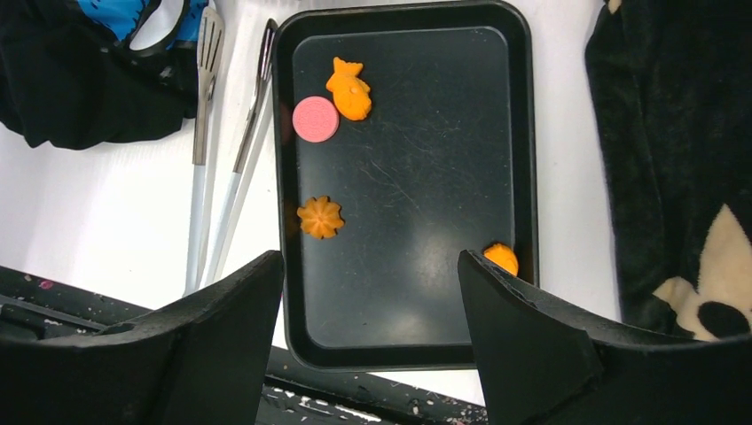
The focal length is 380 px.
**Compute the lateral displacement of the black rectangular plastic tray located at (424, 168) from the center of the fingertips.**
0.051 m to the right

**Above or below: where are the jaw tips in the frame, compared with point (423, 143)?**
below

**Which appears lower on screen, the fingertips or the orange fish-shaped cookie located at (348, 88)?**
the fingertips

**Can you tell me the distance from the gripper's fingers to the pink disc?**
around 0.258 m

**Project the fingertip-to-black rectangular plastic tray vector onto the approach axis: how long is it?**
around 0.192 m

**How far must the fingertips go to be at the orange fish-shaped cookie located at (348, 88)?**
around 0.253 m

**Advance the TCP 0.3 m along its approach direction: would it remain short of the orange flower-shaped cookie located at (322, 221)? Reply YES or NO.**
NO

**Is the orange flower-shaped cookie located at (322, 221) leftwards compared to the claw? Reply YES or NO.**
YES

